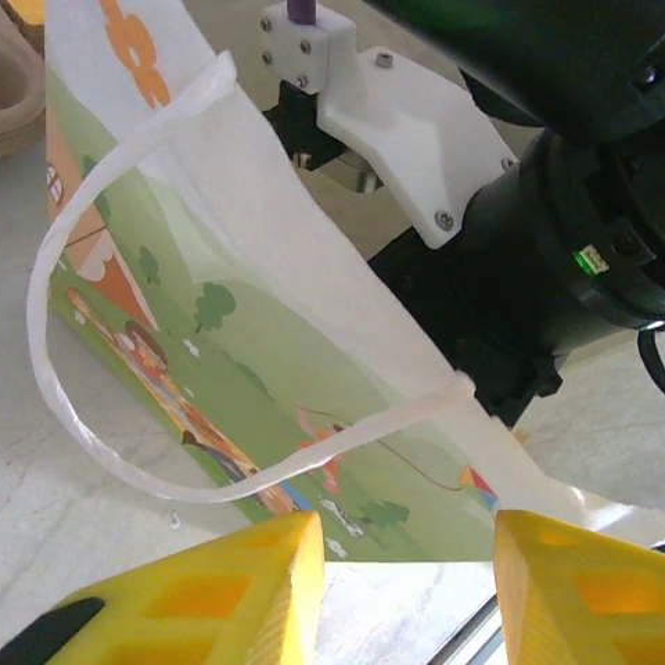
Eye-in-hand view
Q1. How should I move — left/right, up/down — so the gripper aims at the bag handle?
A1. 3.7 cm left, 7.0 cm up

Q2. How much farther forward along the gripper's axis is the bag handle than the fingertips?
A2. 4.7 cm

